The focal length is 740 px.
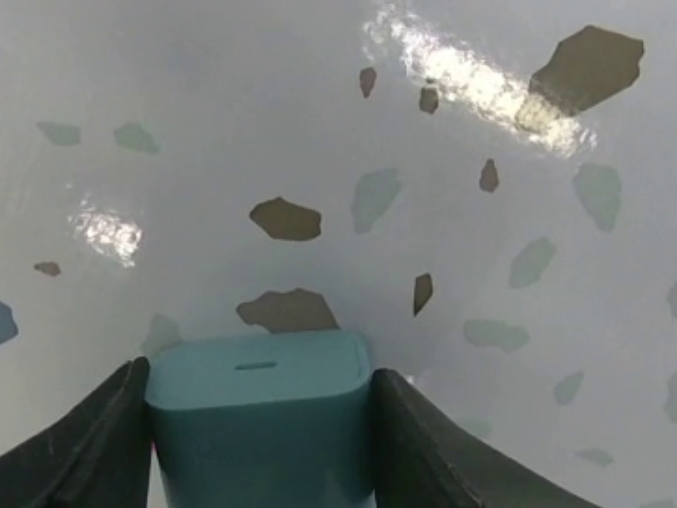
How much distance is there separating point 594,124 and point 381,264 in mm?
48

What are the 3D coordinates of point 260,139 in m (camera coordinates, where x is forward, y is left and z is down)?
(0.140, 0.015, -0.022)

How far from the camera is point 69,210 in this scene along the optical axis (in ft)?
0.46

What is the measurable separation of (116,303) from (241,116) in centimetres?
4.6

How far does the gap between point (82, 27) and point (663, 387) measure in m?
0.14

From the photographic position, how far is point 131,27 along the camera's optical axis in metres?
0.13

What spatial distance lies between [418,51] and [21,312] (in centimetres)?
9.5

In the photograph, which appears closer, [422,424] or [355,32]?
[422,424]

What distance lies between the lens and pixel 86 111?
0.446ft

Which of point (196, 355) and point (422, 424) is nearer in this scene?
point (422, 424)

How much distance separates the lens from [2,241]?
0.14m

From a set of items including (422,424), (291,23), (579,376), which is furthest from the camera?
(579,376)

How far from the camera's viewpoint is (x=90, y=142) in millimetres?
138

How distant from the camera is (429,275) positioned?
152mm

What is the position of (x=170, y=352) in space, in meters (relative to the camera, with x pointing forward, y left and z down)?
(0.144, 0.034, 0.020)

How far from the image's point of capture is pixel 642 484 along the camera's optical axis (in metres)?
0.17

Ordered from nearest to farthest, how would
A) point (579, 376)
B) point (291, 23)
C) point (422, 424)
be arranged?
point (422, 424)
point (291, 23)
point (579, 376)

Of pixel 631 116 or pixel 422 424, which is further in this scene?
pixel 631 116

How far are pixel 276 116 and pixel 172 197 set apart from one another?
26mm

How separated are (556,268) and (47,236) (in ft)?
0.34

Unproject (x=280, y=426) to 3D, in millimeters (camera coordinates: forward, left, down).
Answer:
(127, 10, 30)

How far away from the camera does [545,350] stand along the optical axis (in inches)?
6.25

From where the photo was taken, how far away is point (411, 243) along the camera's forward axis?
0.15 metres
